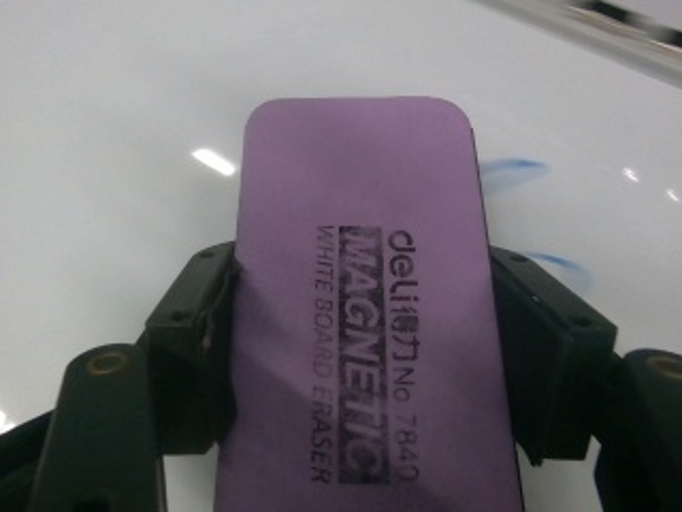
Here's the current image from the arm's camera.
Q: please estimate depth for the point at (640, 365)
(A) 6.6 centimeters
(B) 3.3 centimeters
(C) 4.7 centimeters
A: A
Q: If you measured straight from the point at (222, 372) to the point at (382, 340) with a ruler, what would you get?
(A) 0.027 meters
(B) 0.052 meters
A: A
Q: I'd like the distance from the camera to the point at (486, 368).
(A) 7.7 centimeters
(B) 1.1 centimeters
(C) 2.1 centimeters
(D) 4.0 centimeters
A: A
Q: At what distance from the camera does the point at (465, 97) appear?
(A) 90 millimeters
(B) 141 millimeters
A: B
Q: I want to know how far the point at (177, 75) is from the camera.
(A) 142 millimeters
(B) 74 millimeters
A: A
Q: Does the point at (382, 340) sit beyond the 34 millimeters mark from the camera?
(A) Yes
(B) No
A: A
